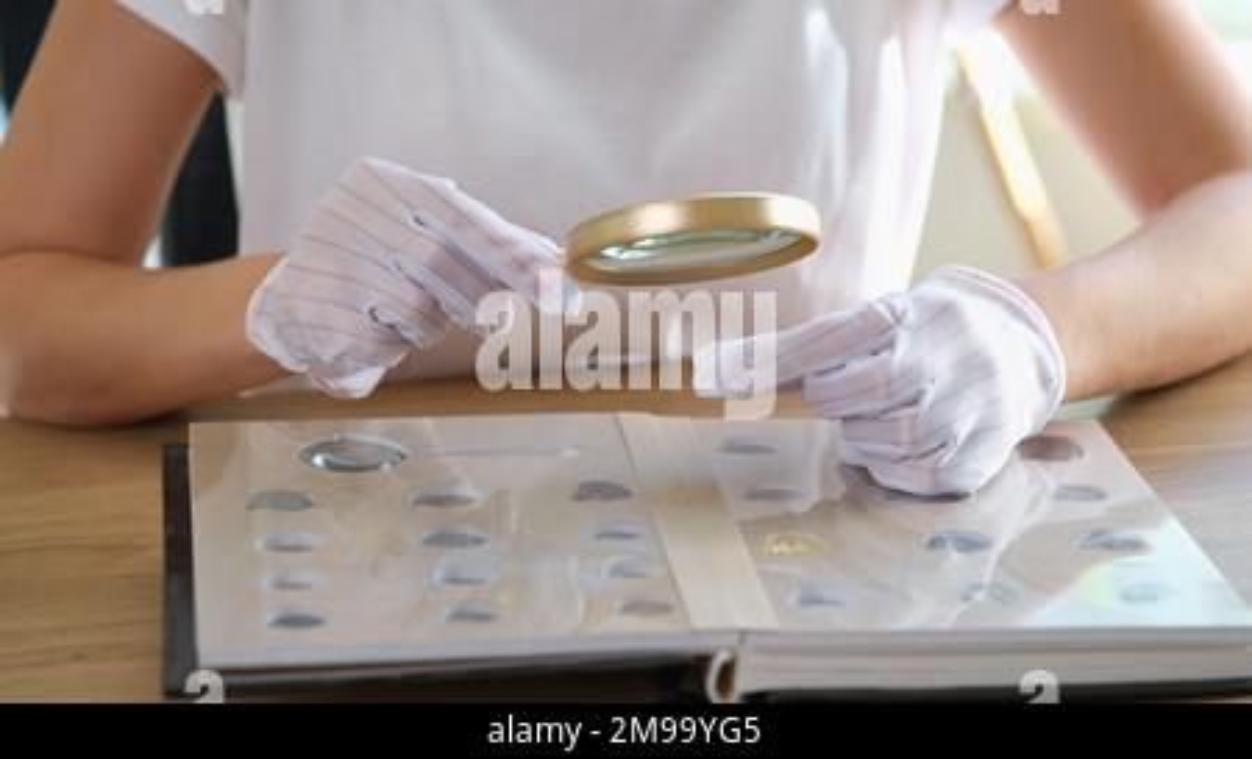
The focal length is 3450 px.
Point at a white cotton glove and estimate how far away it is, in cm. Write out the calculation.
Location: (916, 379)
Edge pixels: (696, 376), (1064, 382)
Apparent size = sqrt((1064 - 696)^2 + (382 - 376)^2) = 368 px
Physical size: about 15.1 cm
Depth = focal length * physical size / apparent size = 3450 * 15.1 / 368 = 141.6 cm
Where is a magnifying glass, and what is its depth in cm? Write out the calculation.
Location: (694, 240)
Edge pixels: (566, 254), (819, 223)
Apparent size = sqrt((819 - 566)^2 + (254 - 223)^2) = 255 px
Physical size: about 9.8 cm
Depth = focal length * physical size / apparent size = 3450 * 9.8 / 255 = 132.6 cm
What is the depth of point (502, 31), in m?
1.72
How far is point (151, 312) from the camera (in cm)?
158.1
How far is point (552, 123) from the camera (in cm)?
172.1
